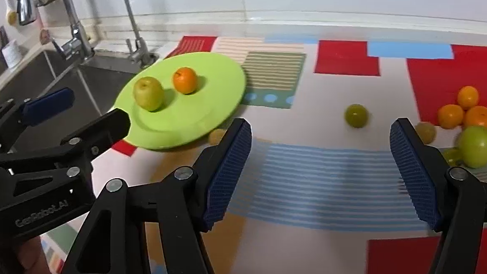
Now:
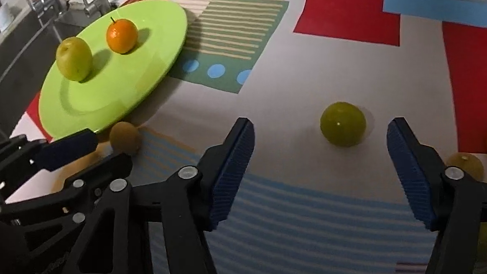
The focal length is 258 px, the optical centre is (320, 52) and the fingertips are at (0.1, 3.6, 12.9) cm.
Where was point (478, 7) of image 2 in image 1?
[431, 46]
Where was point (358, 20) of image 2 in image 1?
[353, 62]
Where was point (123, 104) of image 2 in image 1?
[200, 125]
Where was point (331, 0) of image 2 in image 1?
[334, 51]
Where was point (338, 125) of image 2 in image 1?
[355, 115]
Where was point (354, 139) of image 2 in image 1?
[364, 122]
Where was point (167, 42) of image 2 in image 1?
[231, 83]
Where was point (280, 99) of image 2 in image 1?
[316, 109]
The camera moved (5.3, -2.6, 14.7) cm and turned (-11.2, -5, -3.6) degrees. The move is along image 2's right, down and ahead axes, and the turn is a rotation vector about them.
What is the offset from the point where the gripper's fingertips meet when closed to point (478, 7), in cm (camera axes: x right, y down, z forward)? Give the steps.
Match in image 1: (431, 46)
Lens distortion: too large to triangulate
Estimated depth: about 26.2 cm
Right of the camera: about 18.8 cm
Down from the camera: about -5.3 cm
From the fingertips = (right, down, depth) - fingertips = (18.8, -5.3, 26.2) - (0.1, 3.6, 12.9) = (18.7, -8.9, 13.3) cm
If I closed now, would that point be between the fingertips? no
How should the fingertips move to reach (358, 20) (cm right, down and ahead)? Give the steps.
Match in image 1: (353, 62)
Lens distortion: too large to triangulate
Estimated depth: about 26.3 cm
Right of the camera = (x - centre x) * depth / focal length = (358 - 320) * 26.3 / 258 = 3.9 cm
Down from the camera = (y - centre y) * depth / focal length = (20 - 52) * 26.3 / 258 = -3.3 cm
From the fingertips = (right, down, depth) - fingertips = (3.9, -3.3, 26.3) - (0.1, 3.6, 12.9) = (3.8, -6.9, 13.4) cm
If I closed now, would that point be between the fingertips? no
